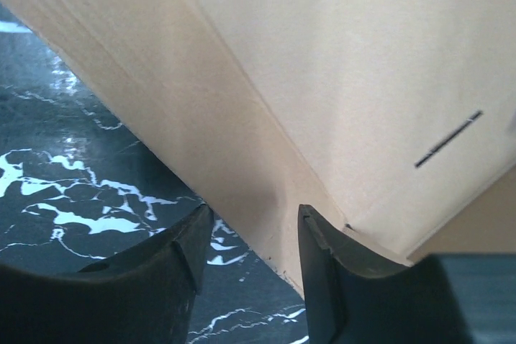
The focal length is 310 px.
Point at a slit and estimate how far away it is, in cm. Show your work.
Position in the image: (478, 114)
Endpoints: (415, 166), (481, 110)
Size in pixels = sqrt((481 - 415)^2 + (166 - 110)^2) = 87 px
Physical size: about 6.1 cm
Depth = focal length * physical size / size in pixels = 310 * 6.1 / 87 = 21.7 cm
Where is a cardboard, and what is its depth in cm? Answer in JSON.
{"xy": [306, 101], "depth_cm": 16.8}
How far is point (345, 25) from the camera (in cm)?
15.9
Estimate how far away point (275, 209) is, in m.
0.182
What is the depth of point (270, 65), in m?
0.154
